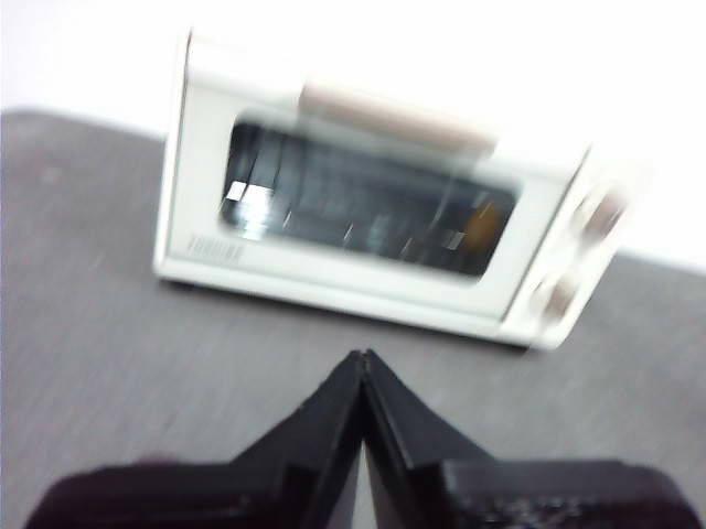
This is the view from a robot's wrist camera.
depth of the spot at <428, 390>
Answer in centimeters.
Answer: Around 39.6 cm.
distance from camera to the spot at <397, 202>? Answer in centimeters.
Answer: Looks like 38.9 cm.
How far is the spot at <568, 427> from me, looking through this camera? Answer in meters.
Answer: That's 0.403 m.
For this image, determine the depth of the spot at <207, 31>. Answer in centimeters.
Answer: About 32.3 cm.
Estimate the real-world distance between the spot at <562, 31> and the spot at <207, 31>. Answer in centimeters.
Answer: roughly 59.5 cm
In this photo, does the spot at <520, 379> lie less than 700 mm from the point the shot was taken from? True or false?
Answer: true
